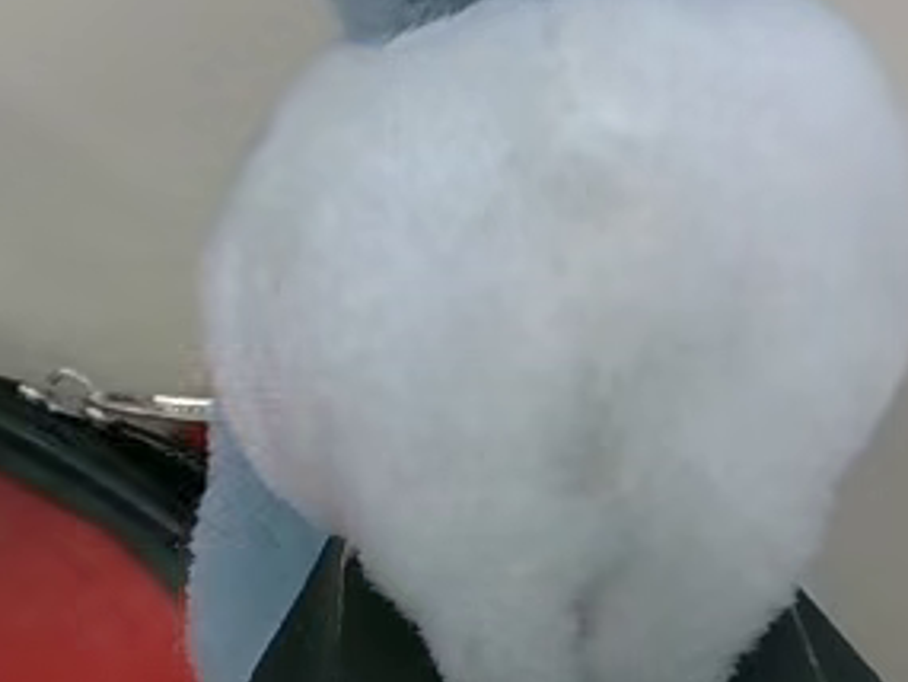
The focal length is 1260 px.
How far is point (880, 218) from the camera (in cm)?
6.6
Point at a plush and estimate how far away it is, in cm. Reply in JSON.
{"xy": [562, 285], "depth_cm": 6.2}
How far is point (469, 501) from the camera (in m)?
0.062
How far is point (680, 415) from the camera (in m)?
0.061
